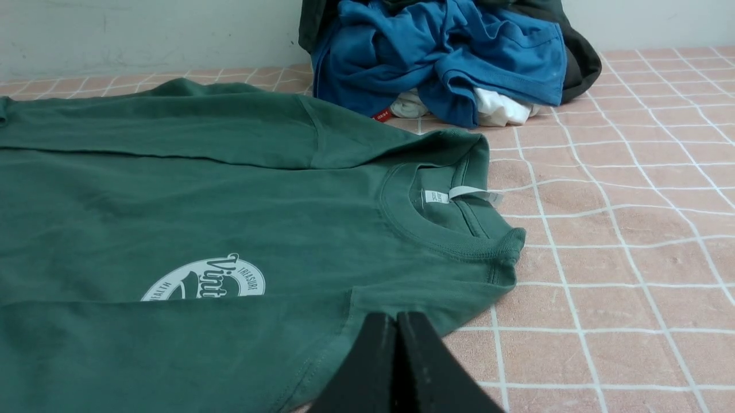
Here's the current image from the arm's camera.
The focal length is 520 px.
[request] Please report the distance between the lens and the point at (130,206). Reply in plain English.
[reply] I'd say 0.443 m.
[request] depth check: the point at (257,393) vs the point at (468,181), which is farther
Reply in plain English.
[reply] The point at (468,181), by depth.
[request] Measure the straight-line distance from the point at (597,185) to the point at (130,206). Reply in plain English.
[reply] ~0.390 m
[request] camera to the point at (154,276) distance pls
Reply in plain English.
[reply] It's about 0.370 m away.
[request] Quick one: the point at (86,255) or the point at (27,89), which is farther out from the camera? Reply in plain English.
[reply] I'd go with the point at (27,89).
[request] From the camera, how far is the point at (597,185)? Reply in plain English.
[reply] That's 0.428 m.
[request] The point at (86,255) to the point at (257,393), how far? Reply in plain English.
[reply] They're about 0.201 m apart.
